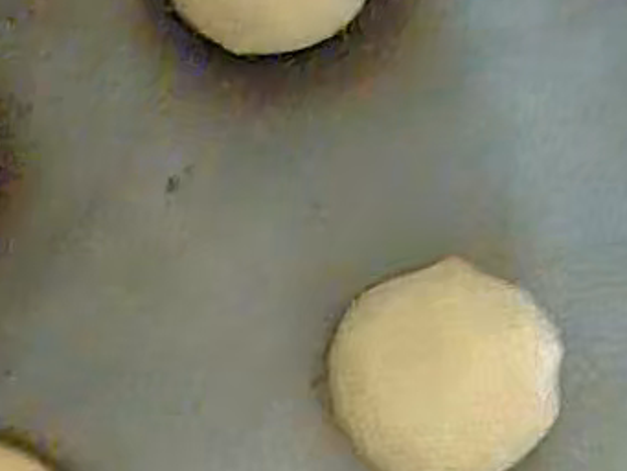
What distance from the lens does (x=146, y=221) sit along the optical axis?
0.298m

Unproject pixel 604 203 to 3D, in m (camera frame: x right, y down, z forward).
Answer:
(0.082, -0.009, 0.321)

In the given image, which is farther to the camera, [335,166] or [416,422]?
[335,166]

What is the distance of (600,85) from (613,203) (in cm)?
3.4

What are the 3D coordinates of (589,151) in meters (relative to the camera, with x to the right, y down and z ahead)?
(0.079, -0.024, 0.323)

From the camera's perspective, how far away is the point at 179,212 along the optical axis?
0.300m

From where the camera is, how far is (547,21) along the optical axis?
0.322 metres

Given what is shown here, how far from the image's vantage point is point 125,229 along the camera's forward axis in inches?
11.68

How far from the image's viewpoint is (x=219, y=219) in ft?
0.991

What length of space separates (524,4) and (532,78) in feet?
0.070

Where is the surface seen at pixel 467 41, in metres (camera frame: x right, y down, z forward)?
(0.044, -0.056, 0.317)

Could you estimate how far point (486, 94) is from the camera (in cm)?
31.8

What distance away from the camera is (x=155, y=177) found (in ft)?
0.980

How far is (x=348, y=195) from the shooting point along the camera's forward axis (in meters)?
0.309

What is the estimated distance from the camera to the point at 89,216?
29.4cm

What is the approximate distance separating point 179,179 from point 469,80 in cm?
8.8

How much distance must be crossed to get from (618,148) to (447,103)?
0.051 meters
